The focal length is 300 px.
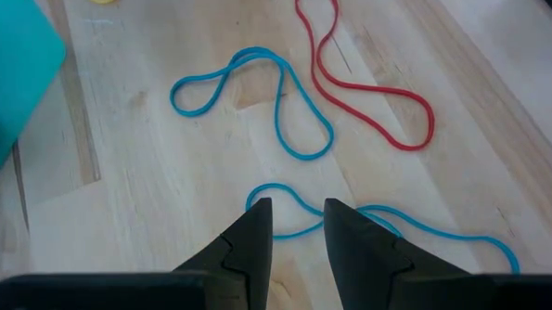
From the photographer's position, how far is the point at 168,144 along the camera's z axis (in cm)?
17.8

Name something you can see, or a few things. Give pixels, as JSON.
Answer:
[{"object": "blue band", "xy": [278, 91]}]

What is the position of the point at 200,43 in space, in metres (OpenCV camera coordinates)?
(-0.050, -0.075, 0.201)

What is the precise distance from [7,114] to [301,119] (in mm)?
169

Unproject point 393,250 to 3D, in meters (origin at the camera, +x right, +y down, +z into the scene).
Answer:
(0.027, 0.021, 0.068)

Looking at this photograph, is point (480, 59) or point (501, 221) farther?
point (480, 59)

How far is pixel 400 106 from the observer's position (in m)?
0.186

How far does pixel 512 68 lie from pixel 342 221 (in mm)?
190

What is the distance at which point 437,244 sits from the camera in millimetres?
160

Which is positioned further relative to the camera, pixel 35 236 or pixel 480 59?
pixel 480 59

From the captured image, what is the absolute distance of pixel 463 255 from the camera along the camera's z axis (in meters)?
0.158

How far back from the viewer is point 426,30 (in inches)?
8.07

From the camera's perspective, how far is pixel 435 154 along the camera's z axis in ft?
0.579

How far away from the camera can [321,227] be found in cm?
16.2

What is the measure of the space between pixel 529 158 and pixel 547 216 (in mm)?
34

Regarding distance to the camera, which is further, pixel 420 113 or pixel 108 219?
pixel 420 113

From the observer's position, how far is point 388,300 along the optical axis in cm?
6.1
